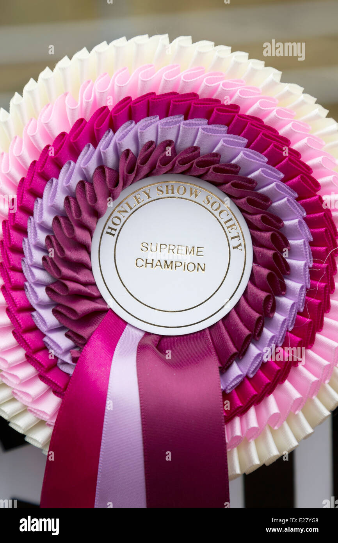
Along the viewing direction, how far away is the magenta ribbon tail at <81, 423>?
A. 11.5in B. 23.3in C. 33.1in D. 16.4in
A
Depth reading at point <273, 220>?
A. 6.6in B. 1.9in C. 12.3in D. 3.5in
C
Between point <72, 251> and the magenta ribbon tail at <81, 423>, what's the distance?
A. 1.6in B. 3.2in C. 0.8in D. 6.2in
B
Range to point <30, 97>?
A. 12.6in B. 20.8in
A
